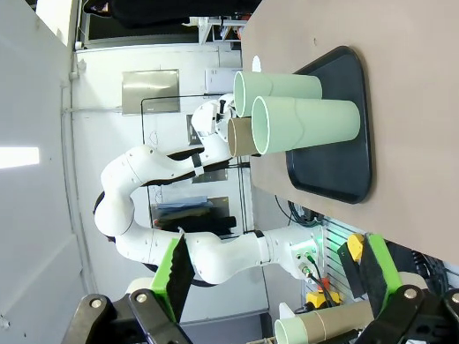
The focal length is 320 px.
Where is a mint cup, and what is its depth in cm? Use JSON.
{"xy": [251, 84], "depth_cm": 54.8}
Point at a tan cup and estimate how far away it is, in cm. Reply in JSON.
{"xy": [241, 140], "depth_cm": 66.4}
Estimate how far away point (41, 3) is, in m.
3.131
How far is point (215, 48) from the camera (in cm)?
428.2
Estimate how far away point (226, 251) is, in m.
0.905
